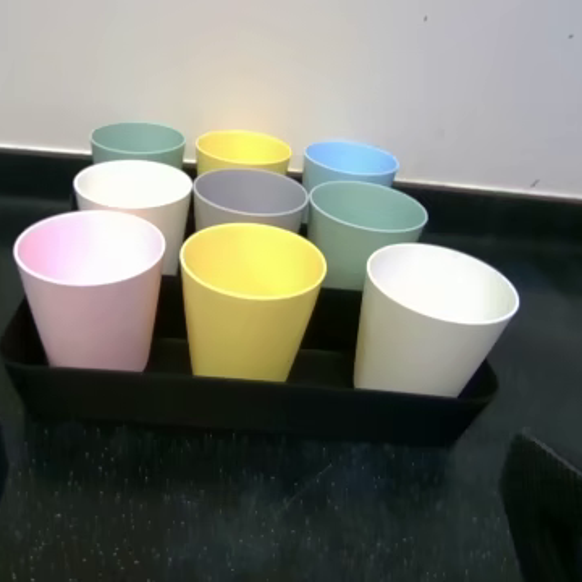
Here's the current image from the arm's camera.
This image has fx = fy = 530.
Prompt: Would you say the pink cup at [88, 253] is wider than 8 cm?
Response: no

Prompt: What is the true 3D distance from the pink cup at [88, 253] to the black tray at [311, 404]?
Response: 14.8 cm

